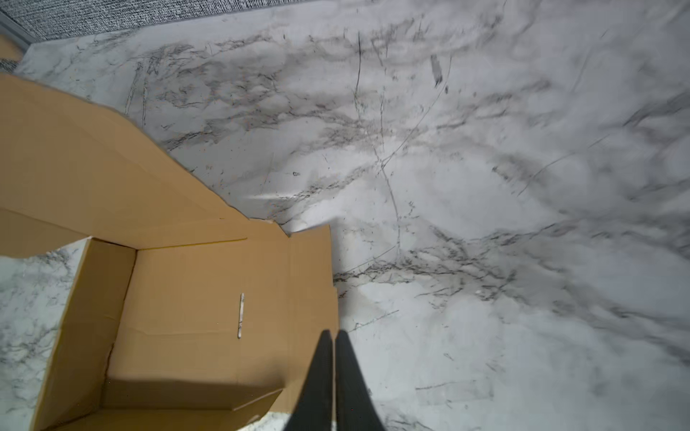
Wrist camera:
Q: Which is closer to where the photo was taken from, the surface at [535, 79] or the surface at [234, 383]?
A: surface at [234, 383]
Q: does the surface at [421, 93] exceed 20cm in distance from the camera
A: Yes
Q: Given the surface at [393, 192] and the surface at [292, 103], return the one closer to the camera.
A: surface at [393, 192]
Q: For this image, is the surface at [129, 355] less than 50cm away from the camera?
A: Yes
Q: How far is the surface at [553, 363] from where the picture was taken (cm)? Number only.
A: 18.6
